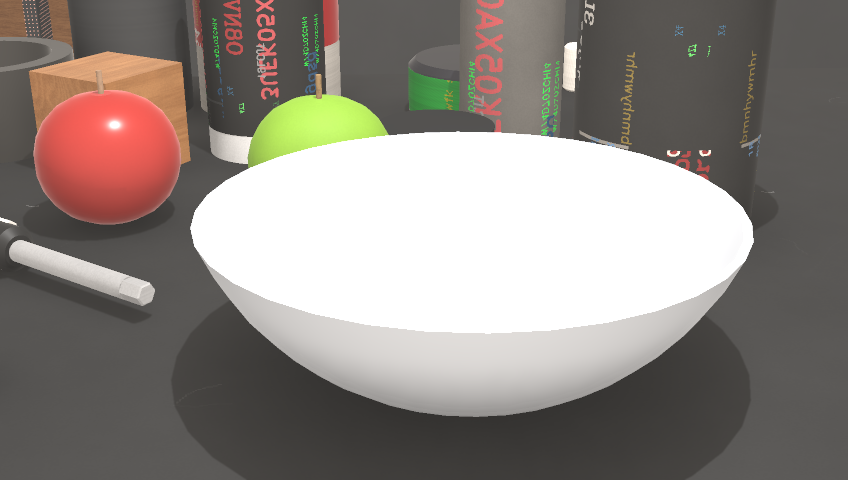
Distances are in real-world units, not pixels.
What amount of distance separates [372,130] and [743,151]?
0.15m

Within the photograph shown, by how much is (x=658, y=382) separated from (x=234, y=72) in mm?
294

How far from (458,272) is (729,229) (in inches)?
4.35

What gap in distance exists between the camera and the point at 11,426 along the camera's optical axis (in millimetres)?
328

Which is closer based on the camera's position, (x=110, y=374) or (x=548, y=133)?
(x=110, y=374)

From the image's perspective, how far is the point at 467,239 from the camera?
1.388 feet

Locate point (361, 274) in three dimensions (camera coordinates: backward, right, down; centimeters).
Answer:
(-40.5, -2.3, 1.3)

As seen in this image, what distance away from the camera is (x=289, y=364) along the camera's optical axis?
14.34 inches

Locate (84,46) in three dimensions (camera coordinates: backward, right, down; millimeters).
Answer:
(-633, -199, -113)

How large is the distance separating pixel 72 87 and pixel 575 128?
0.24 m

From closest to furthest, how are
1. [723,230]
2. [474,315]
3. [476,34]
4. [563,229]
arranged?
[723,230], [474,315], [563,229], [476,34]

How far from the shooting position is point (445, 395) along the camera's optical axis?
0.968 ft

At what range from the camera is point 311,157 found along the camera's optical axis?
411 millimetres

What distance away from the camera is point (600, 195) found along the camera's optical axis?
1.350 feet

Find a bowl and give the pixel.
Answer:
(471, 264)

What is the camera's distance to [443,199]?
0.43 metres

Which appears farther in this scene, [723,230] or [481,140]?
[481,140]

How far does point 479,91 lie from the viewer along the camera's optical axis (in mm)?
543
